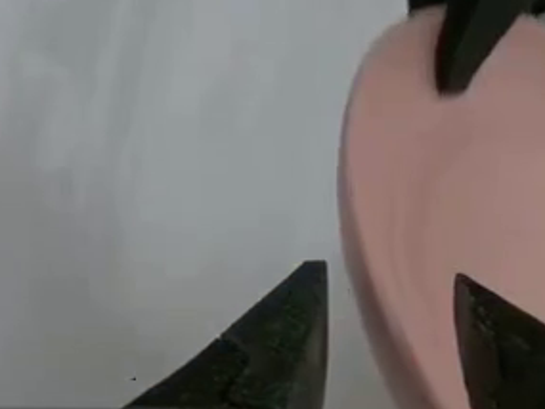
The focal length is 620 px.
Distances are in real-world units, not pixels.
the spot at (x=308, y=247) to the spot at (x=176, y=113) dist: 110 millimetres
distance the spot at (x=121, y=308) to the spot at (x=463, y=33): 200 millimetres
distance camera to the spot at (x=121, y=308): 299 millimetres
